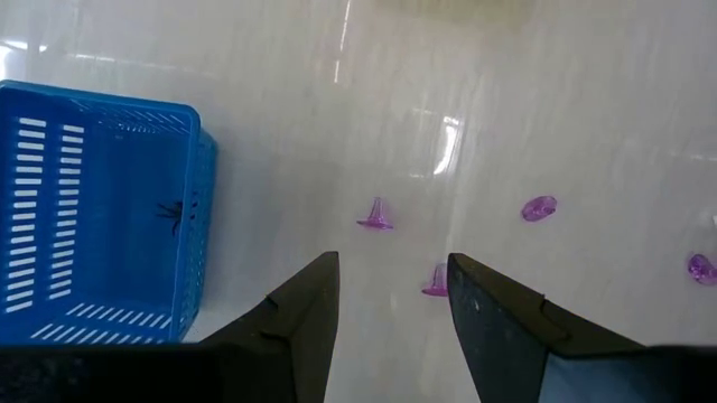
Query: I need the offset from my fingertips to the blue basket @ column 108, row 156 along my own left/right, up/down and forward/back axes. I need it in inches.
Result: Go 7.3 inches to the left, 0.1 inches up and 5.8 inches forward.
Query: In the photo, does the small purple trinket @ column 539, row 208 appear to the left of the hand?
Result: No.
Query: What advance is still needed to bring the fingertips level with the black spider @ column 170, row 212 in inches?
Result: About 5.4 inches along the axis.
Query: Is the target, the black spider @ column 170, row 212, left or right of where the fingers are?
Result: The black spider @ column 170, row 212? left.
